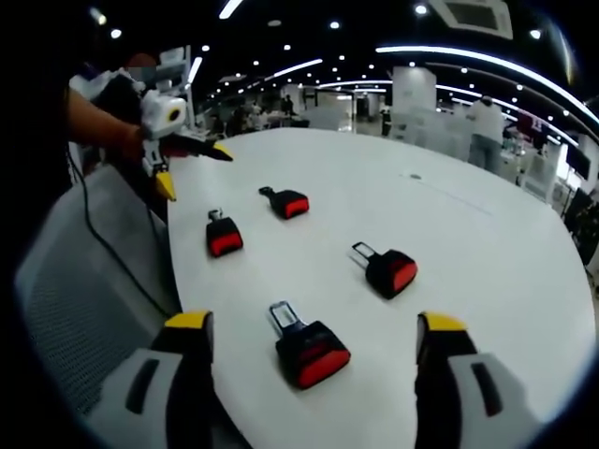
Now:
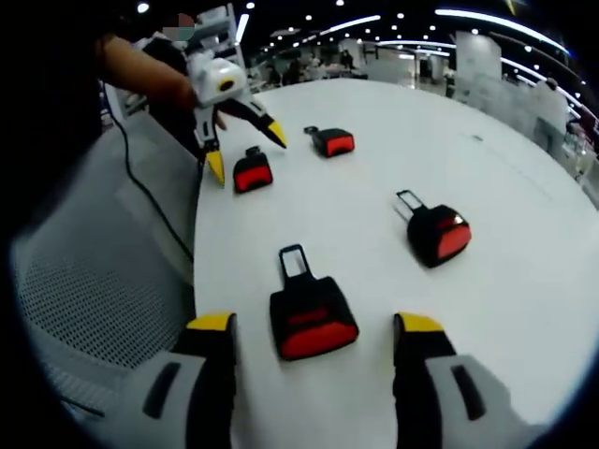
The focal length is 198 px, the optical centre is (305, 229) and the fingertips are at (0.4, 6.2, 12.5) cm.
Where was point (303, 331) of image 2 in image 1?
[311, 363]
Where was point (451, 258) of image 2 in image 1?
[404, 289]
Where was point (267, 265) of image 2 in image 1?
[260, 320]
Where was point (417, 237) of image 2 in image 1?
[375, 278]
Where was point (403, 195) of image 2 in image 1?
[358, 247]
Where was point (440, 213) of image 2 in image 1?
[390, 257]
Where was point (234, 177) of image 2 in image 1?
[208, 242]
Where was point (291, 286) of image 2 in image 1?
[288, 334]
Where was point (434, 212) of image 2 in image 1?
[386, 257]
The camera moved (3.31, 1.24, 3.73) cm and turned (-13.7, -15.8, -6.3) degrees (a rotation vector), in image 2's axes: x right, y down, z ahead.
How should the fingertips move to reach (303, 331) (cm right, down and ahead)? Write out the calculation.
Match in image 1: (311, 363)
Lens distortion: significant, but it mostly cancels in the depth
Without the rotation = (311, 363) rotated by (13.7, 15.8, 6.3) degrees = (352, 309)
Disparity in x = 352 - 303 = 49 px
Pixels from centre = 352 - 305 = 47 px
Depth = (focal length * move right - pixels from centre * move ahead) / disparity = (198 * 3.31 - 47 * 3.73) / 49 = (655.38 - 175.31) / 49 = 480.07 / 49 = 9.8 cm
Right of the camera ~ -0.1 cm
Down from the camera ~ 5.6 cm
Offset = (right, down, depth) - fingertips = (-0.1, 5.6, 9.8) - (0.4, 6.2, 12.5) = (-0.5, -0.6, -2.7) cm
Between the fingers? maybe
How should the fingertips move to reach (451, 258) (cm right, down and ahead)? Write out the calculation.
Match in image 1: (404, 289)
Lens distortion: too large to triangulate
Depth ~ 13.5 cm
Right of the camera ~ 12.5 cm
Down from the camera ~ 2.5 cm
Offset = (right, down, depth) - fingertips = (12.5, 2.5, 13.5) - (0.4, 6.2, 12.5) = (12.1, -3.7, 1.0) cm
Between the fingers? no
